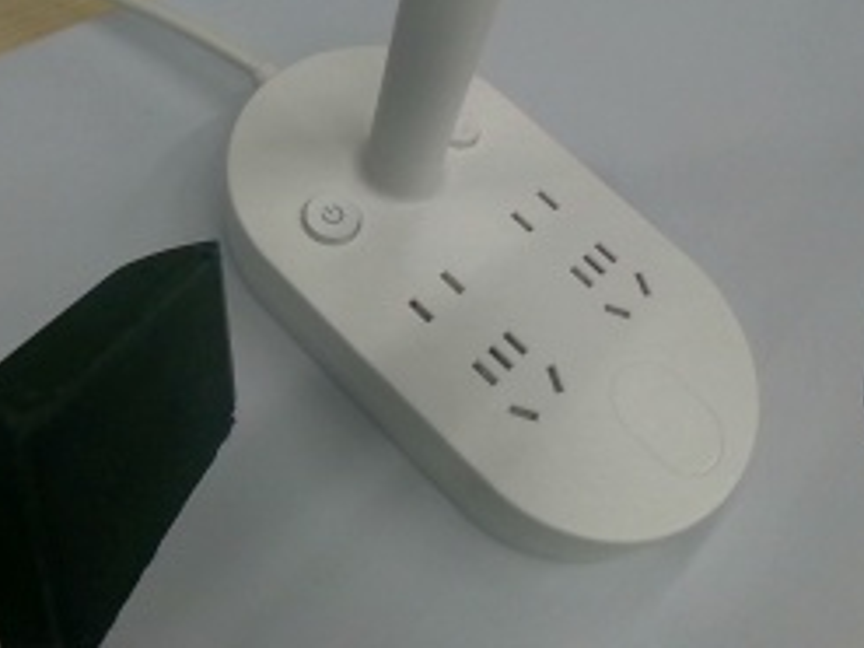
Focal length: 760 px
right or left: where does the power strip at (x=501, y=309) have to go to get to the power button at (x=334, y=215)? -> Left
Considering only width, is the power strip narrow enough to pass between fingers opened to 40 millimeters? -> No
